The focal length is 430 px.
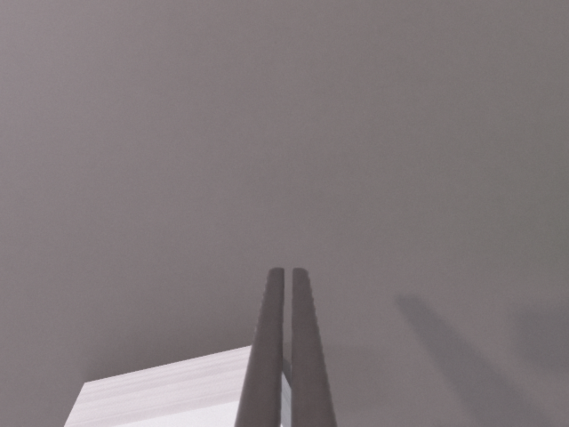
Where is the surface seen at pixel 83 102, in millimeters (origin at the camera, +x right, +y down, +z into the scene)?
(-88, -49, 189)

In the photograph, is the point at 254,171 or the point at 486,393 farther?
the point at 486,393

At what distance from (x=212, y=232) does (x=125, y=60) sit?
0.090 meters

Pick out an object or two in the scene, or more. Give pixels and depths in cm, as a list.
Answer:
- block (172, 395): 25.2 cm

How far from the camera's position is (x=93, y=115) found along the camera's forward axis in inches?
7.56

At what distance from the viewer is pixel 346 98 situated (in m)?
0.188

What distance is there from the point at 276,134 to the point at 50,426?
0.896 ft

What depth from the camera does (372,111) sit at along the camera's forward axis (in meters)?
0.191

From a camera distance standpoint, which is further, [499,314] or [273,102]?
[499,314]

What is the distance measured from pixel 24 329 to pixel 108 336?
4.9 cm

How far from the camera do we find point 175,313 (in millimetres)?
252

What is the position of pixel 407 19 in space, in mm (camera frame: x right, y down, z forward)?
(49, -78, 172)

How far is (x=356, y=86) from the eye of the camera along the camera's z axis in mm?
186

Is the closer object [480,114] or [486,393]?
[480,114]

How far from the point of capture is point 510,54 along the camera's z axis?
0.179 meters

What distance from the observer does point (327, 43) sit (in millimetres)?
177

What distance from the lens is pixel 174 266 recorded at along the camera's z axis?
0.771 feet

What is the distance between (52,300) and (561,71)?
281mm
